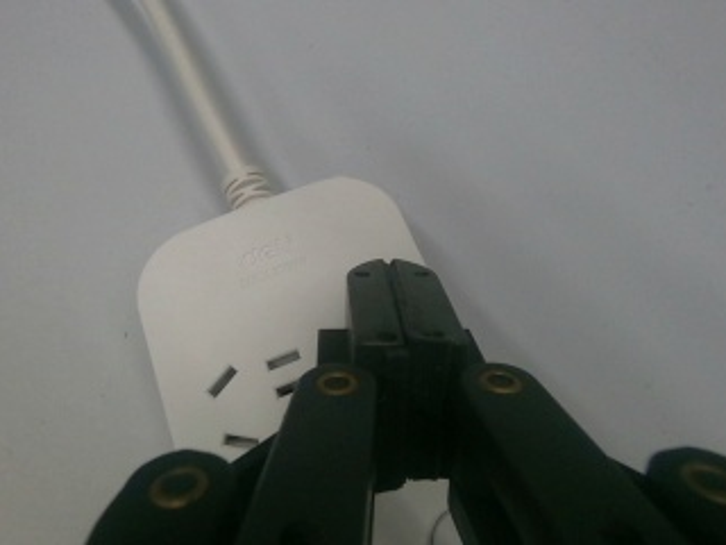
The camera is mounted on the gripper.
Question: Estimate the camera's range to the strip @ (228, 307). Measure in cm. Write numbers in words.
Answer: Eleven centimetres

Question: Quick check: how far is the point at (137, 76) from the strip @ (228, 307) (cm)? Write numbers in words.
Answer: Eleven centimetres

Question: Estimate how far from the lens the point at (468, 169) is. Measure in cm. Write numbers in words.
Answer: Sixteen centimetres

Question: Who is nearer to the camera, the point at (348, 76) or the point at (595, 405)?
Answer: The point at (595, 405)

